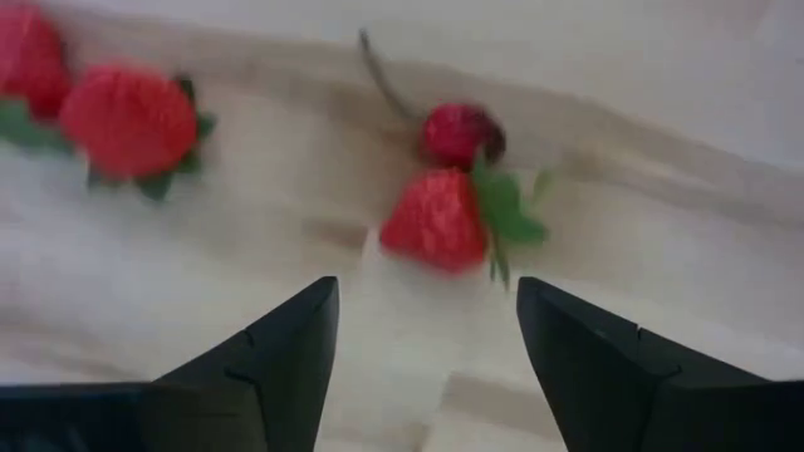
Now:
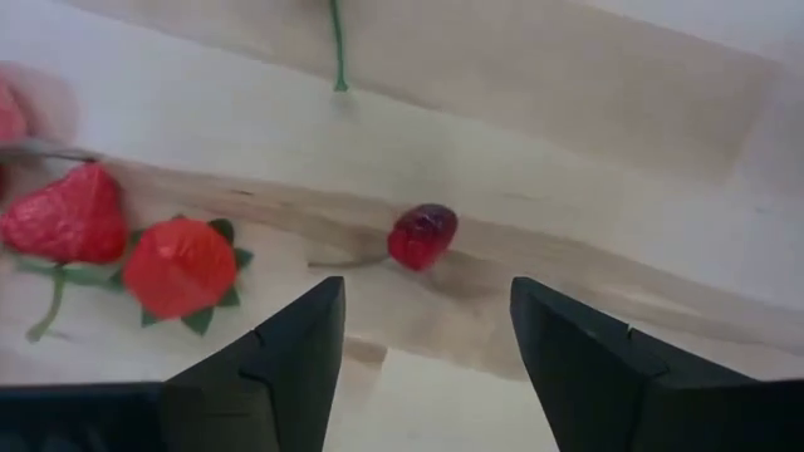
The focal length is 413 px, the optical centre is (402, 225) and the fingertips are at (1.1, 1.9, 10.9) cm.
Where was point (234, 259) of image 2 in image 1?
[195, 122]
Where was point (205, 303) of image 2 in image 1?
[161, 165]
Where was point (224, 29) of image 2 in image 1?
out of view
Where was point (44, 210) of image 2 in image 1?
out of view
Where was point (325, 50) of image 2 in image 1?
out of view
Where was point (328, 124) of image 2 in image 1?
out of view
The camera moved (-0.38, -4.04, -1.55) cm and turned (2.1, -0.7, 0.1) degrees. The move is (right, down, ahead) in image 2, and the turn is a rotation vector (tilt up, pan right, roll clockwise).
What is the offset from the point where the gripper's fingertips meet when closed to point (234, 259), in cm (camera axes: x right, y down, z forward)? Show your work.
In image 1: (195, 122)
Lens distortion: small
Corrected for the turn = (195, 122) rotated by (-2.1, 0.7, -0.1) degrees = (203, 139)
Shift in y = 139 − 259 = -120 px
Pixels from centre = 139 − 225 = -86 px
Depth = (focal length × move down − pixels from centre × move ahead) ÷ shift = (413 × (-4.04) − (-86) × (-1.55)) ÷ (-120) = (-1668.52 − 133.3) ÷ (-120) = -1801.82 ÷ (-120) = 15.0 cm
Right of the camera = (x − centre x) × depth ÷ focal length = (234 − 402) × 15.0 ÷ 413 = -6.1 cm
Down from the camera = (y − centre y) × depth ÷ focal length = (259 − 225) × 15.0 ÷ 413 = 1.2 cm
From the fingertips = (right, down, depth) − fingertips = (-6.1, 1.2, 15.0) − (1.1, 1.9, 10.9) = (-7.2, -0.7, 4.1) cm
If I closed now, would that point be between the fingertips? no
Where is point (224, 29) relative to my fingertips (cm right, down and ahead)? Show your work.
In image 1: out of view, so can't triangulate
Depth ≈ 13.2 cm
Right of the camera = (x − centre x) × depth ÷ focal length = (224 − 402) × 13.2 ÷ 413 = -5.7 cm
Down from the camera = (y − centre y) × depth ÷ focal length = (29 − 225) × 13.2 ÷ 413 = -6.3 cm
From the fingertips = (right, down, depth) − fingertips = (-5.7, -6.3, 13.2) − (1.1, 1.9, 10.9) = (-6.8, -8.2, 2.3) cm
If I closed now, would that point be between the fingertips? no
